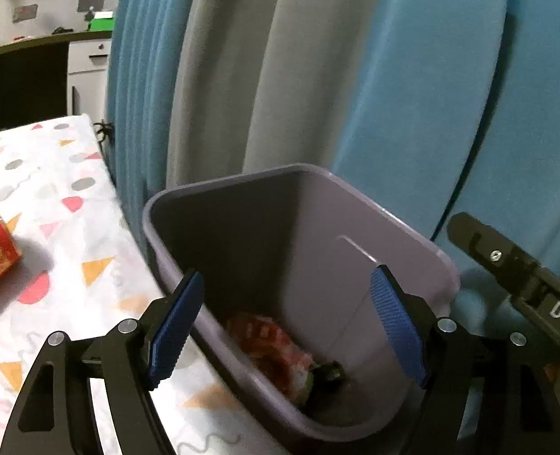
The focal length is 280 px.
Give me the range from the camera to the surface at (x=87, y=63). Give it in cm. Estimated at 82.0 cm.
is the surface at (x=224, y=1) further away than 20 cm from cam Yep.
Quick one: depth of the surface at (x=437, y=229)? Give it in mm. The depth is 265 mm.
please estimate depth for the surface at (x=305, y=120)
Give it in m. The surface at (x=305, y=120) sits about 0.312 m away.
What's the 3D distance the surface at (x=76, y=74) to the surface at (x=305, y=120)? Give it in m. Around 1.196 m, point to point.
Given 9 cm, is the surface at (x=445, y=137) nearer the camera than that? Nope.
